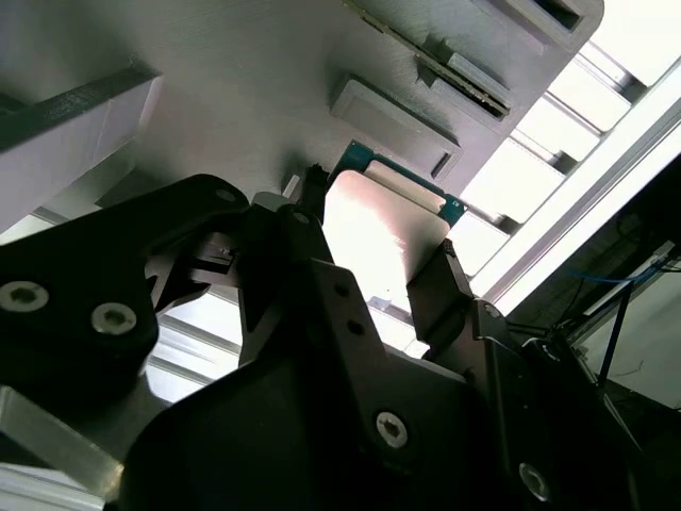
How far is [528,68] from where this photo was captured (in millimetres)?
171

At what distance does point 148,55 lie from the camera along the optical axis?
0.171 meters

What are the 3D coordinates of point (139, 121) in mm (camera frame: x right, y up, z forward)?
(-86, 57, 181)

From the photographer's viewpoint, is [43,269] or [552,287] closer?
[43,269]

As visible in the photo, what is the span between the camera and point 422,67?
17.1 centimetres

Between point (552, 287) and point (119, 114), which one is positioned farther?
point (552, 287)

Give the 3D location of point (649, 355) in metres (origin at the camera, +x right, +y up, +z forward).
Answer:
(0.903, -0.298, 1.210)

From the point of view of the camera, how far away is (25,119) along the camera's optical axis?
0.112 m

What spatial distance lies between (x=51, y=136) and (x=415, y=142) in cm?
12.9

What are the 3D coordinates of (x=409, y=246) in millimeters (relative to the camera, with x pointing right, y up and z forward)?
(25, 2, 151)

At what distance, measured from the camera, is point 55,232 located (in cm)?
7.7

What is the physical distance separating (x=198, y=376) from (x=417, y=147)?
21.5cm

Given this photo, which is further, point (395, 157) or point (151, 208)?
point (395, 157)

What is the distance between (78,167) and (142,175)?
0.057 meters

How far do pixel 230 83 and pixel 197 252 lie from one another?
0.322 feet

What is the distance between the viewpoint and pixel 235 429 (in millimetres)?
61

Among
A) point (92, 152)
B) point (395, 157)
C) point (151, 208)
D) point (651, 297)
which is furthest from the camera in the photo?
point (651, 297)

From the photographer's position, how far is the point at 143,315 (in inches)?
2.76

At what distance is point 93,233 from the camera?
8.1 cm

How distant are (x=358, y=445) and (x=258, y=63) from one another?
157 mm

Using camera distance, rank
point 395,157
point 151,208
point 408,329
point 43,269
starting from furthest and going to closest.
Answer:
point 408,329 → point 395,157 → point 151,208 → point 43,269

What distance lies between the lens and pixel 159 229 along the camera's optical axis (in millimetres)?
90

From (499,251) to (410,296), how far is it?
3.63 inches
